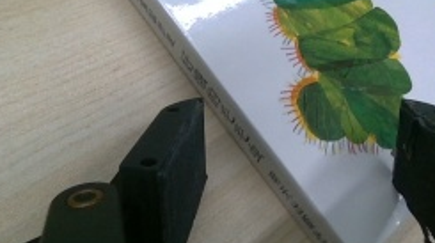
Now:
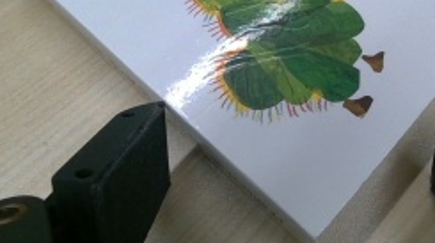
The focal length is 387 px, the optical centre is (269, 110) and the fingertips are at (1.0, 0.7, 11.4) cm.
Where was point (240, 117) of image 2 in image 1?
[308, 144]
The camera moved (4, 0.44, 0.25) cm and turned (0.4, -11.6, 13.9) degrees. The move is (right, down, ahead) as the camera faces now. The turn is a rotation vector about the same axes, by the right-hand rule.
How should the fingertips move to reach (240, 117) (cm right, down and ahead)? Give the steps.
Match in image 1: (308, 144)
Lens distortion: small
With the camera's turn undone = (308, 144) rotated by (-0.4, 11.6, -13.9) degrees = (397, 128)
Shift in x = 397 − 240 = 157 px
Pixels from centre = 397 − 269 = 128 px
Depth = (focal length × move right − pixels from centre × move ahead) ÷ shift = (387 × 4 − 128 × 0.25) ÷ 157 = (1548 − 32) ÷ 157 = 1516 ÷ 157 = 9.7 cm
Right of the camera = (x − centre x) × depth ÷ focal length = (240 − 269) × 9.7 ÷ 387 = -0.7 cm
Down from the camera = (y − centre y) × depth ÷ focal length = (117 − 110) × 9.7 ÷ 387 = 0.2 cm
Offset = (right, down, depth) − fingertips = (-0.7, 0.2, 9.7) − (1.0, 0.7, 11.4) = (-1.7, -0.5, -1.7) cm
Between the fingers? maybe
